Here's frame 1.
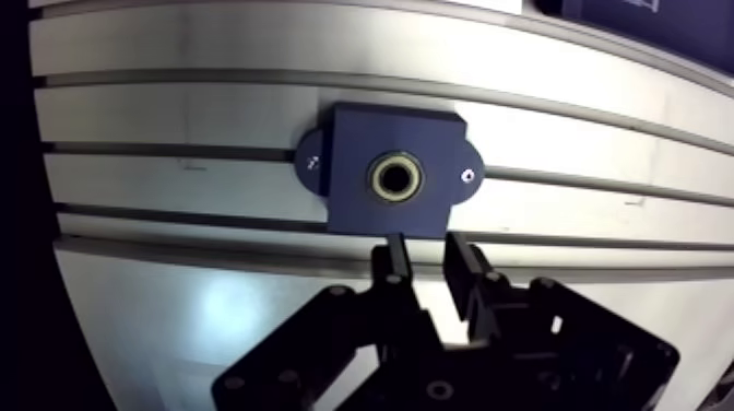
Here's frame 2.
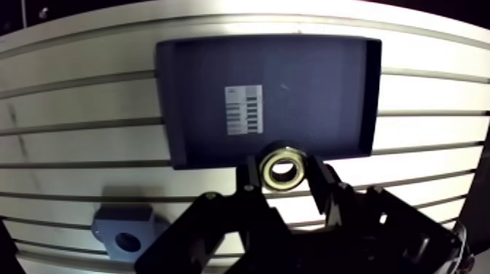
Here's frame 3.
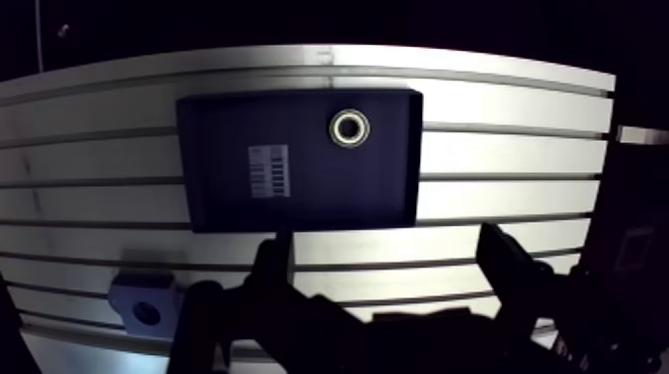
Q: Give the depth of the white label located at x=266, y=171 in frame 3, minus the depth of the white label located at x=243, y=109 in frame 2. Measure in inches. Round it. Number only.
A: 3
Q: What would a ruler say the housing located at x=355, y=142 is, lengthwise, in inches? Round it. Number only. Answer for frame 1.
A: 5
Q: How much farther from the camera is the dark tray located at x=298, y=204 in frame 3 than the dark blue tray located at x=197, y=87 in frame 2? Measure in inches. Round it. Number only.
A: 4
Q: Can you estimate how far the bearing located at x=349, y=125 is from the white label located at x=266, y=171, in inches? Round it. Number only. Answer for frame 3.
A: 3
